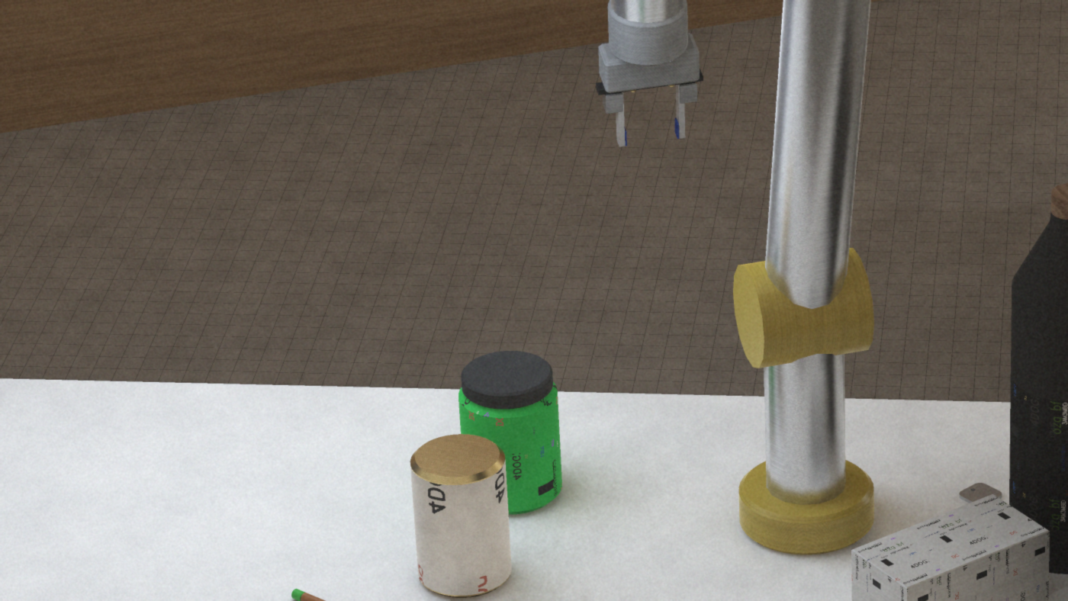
How far apart are the can at [461, 515] and the jar at [516, 422] in real space, point to point?
Options: 0.4 feet | 0.3 feet
0.4 feet
Depth reading at the can at [461, 515]?
Options: 10.0 feet | 17.8 feet
10.0 feet
Tell me the distance from the camera to the jar at [516, 422].
Options: 5.9 feet | 10.4 feet | 3.4 feet | 1.9 feet
10.4 feet
How far back from the lens is the surface at [841, 471]?
Options: 2.4 feet | 10.3 feet | 5.0 feet | 1.2 feet
10.3 feet
Work out how far the surface at [524, 492] is from the camera's viewpoint.
Options: 15.4 feet | 10.5 feet | 7.1 feet | 22.6 feet
10.5 feet
Is it more than 20 feet from the camera to the surface at [808, 456]?
Options: No | Yes
No
